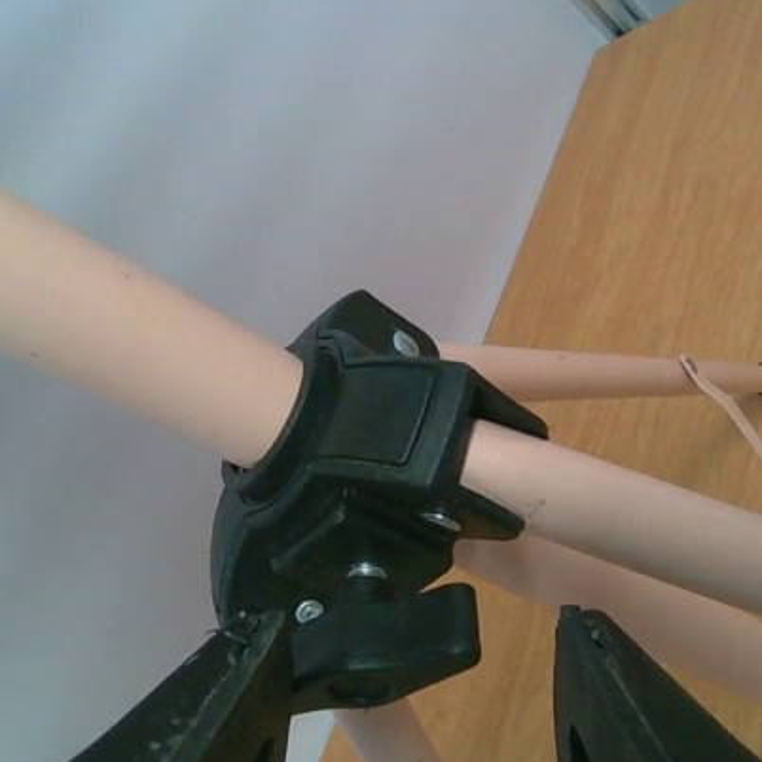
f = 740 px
- What distance is the leg near (389,734) from the robot's fingertips in cm? Write numbers in words.
- Five centimetres.
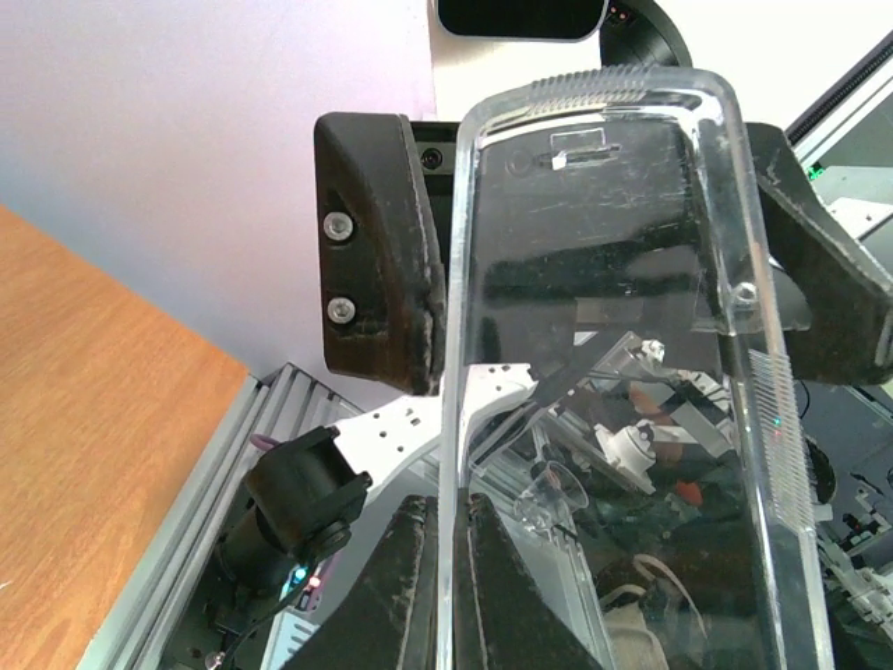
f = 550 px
- What distance is the screw near (342,310) from the robot's fingertips in cm? Write numbers in words.
- Six centimetres.
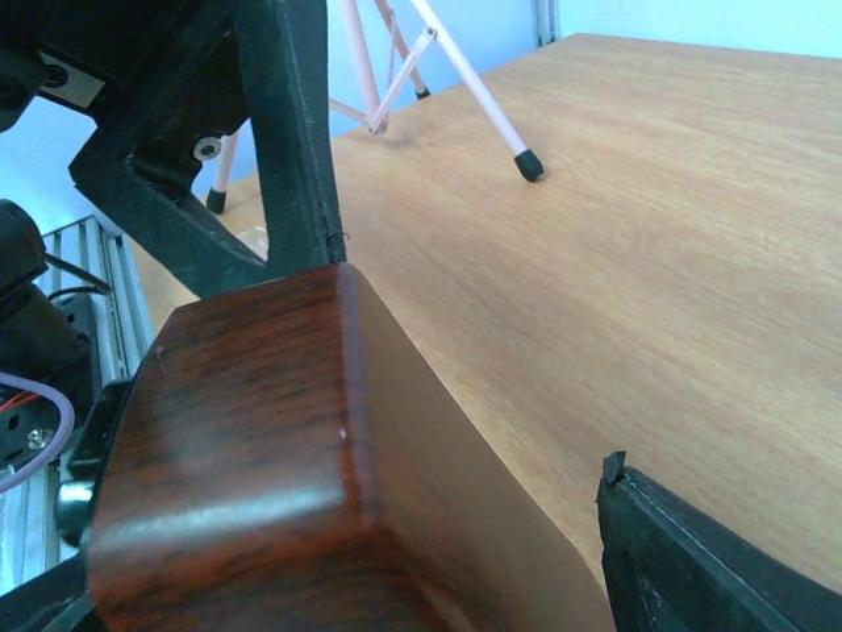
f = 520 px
- What distance is the screw near (208,145) from the robot's fingertips in cm? Write numbers in words.
- Nine centimetres.
